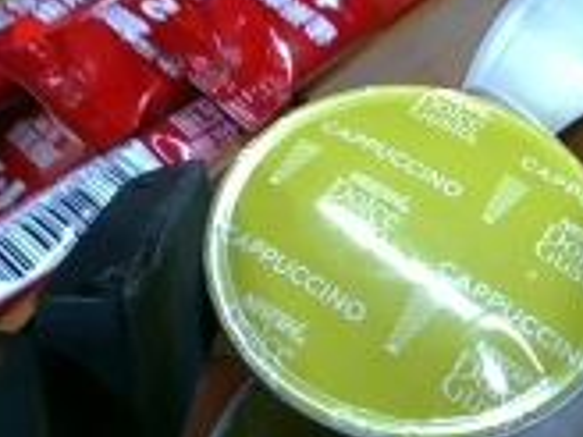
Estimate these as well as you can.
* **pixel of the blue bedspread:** not in view
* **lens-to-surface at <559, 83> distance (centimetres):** 15.9
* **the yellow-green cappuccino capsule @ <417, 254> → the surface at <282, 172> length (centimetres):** 1.9
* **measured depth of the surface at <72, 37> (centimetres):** 13.3
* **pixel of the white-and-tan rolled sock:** white-and-tan rolled sock not visible
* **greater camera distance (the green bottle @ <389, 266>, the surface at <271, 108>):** green bottle not found
